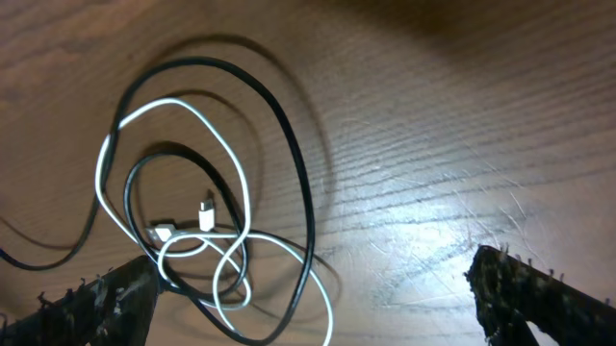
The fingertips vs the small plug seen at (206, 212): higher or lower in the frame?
lower
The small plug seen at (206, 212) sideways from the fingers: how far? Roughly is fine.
left by 3 inches
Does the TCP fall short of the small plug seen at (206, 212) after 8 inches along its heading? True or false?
false
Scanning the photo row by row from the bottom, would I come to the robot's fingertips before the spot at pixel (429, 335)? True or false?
false
